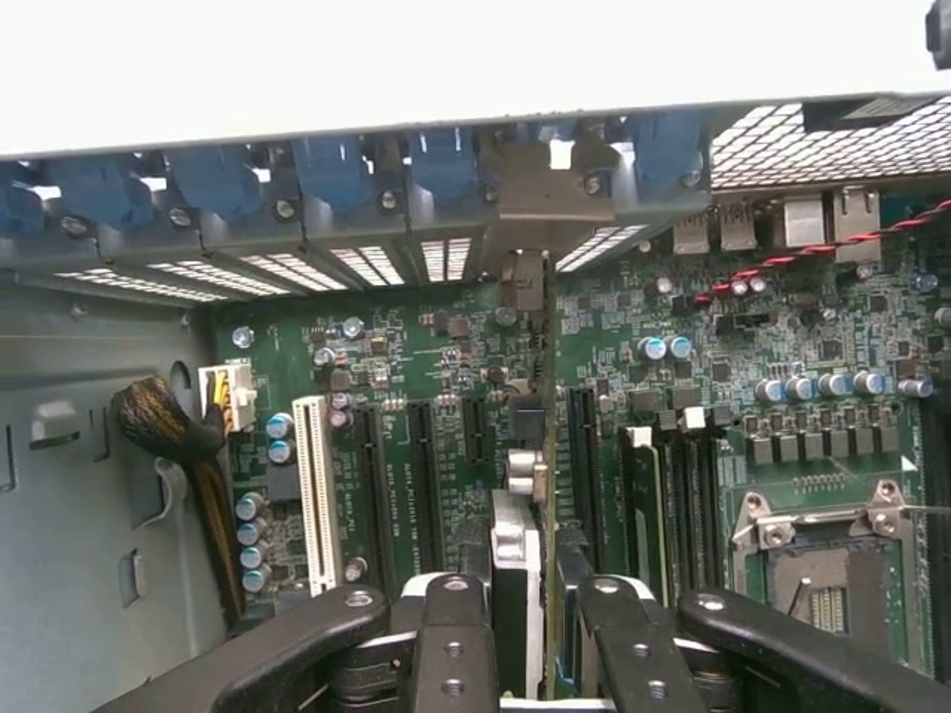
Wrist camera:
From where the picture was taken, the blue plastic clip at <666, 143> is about 104 mm away.
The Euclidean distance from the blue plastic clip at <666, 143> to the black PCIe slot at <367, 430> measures 148 mm.
